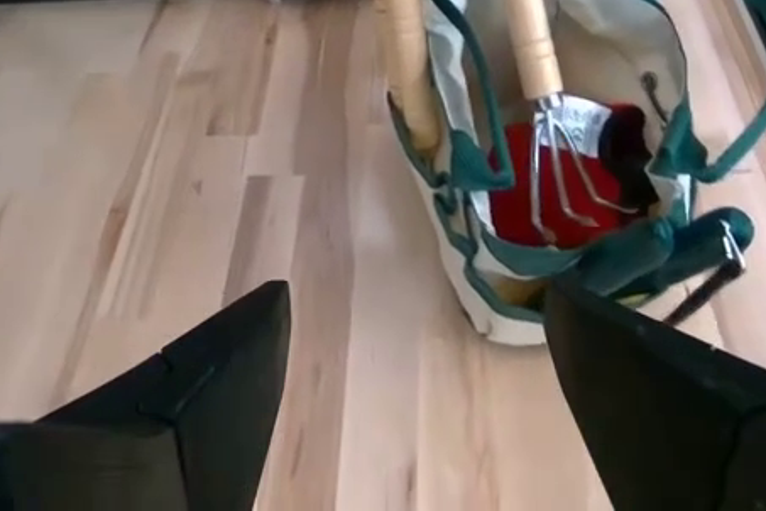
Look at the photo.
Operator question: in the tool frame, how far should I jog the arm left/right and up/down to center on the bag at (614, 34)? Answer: right: 11.8 centimeters, up: 3.9 centimeters
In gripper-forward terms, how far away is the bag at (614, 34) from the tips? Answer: about 21.3 centimeters
